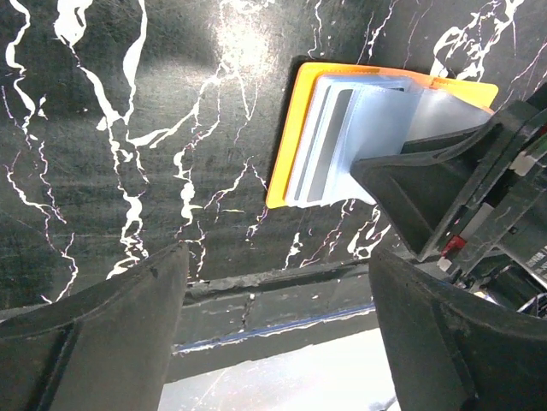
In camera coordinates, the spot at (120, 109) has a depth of 18.9 cm.
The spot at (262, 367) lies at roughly 43.8 cm from the camera.
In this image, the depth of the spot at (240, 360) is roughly 40.6 cm.
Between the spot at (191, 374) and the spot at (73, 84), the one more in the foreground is the spot at (73, 84).
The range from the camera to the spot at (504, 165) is 15.4 cm.
